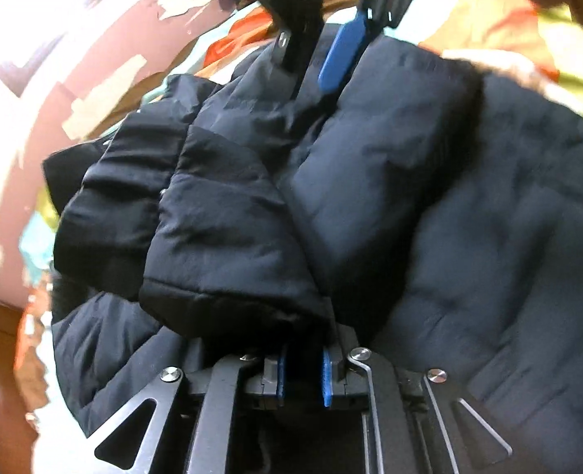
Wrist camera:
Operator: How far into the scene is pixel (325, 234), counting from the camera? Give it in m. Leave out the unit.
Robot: 0.135
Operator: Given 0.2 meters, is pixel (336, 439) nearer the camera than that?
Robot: yes
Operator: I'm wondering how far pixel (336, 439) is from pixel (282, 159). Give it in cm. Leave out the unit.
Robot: 18.5
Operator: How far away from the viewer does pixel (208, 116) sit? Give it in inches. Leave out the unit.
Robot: 8.5
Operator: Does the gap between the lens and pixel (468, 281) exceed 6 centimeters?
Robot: yes
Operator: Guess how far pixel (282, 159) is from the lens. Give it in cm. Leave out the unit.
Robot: 18.4
